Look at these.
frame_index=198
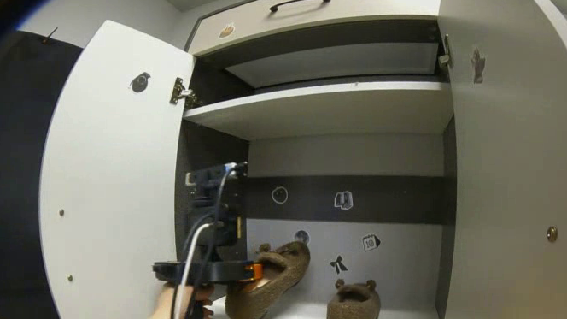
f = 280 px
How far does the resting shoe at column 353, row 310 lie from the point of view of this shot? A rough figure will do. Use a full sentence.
The resting shoe at column 353, row 310 lies at roughly 35 centimeters from the camera.
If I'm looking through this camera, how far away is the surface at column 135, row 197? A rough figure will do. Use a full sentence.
The camera sees the surface at column 135, row 197 at a depth of 41 centimeters.
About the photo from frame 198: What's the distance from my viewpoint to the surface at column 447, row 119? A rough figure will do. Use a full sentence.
The surface at column 447, row 119 sits 46 centimeters from the camera.
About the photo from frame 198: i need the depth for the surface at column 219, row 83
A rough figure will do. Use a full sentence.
The distance from the camera to the surface at column 219, row 83 is 65 centimeters.
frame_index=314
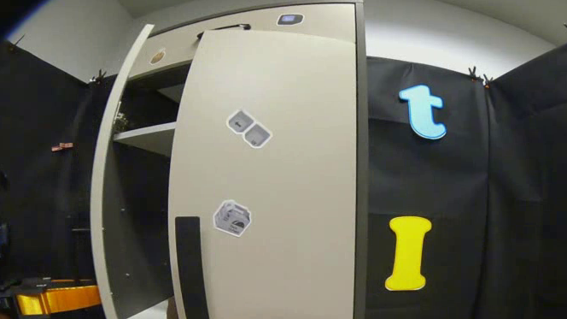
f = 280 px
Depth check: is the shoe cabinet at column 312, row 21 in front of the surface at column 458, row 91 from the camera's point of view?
yes
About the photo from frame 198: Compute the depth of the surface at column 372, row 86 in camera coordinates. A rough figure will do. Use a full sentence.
The camera is separated from the surface at column 372, row 86 by 39 centimeters.
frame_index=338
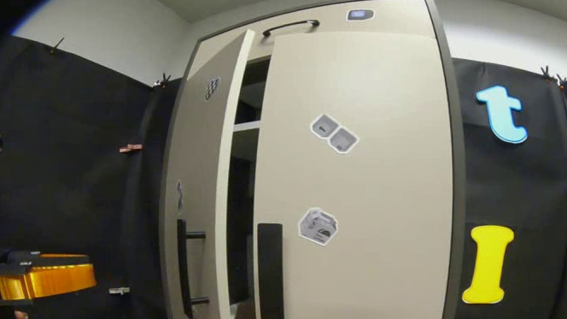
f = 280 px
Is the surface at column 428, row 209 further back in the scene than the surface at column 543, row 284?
no
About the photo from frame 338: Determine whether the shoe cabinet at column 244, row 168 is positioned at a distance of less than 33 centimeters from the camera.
no
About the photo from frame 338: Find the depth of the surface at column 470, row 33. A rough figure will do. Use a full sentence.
The distance from the camera to the surface at column 470, row 33 is 99 centimeters.
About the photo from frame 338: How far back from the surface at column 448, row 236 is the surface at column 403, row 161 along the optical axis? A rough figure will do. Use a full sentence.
Compared with the surface at column 448, row 236, the surface at column 403, row 161 is farther from the lens by 5 centimeters.
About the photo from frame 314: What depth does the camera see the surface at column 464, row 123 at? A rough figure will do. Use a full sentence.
Measured from the camera, the surface at column 464, row 123 is 98 centimeters away.
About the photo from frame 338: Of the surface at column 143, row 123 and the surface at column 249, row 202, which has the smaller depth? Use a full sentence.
Depth-wise, of the surface at column 143, row 123 and the surface at column 249, row 202, the nearer is the surface at column 249, row 202.
